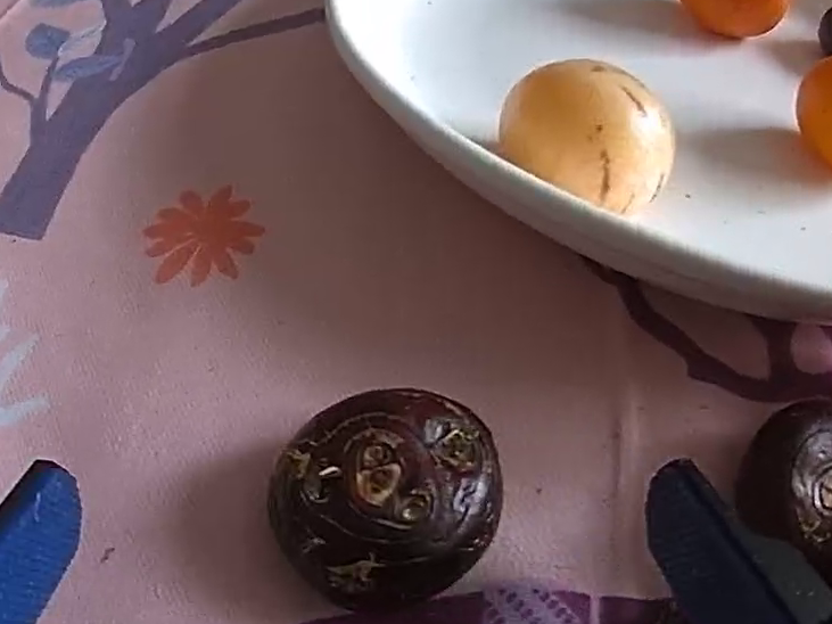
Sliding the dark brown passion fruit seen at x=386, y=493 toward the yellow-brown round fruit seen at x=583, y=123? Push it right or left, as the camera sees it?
right

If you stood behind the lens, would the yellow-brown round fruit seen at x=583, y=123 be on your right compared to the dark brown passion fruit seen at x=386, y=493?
yes

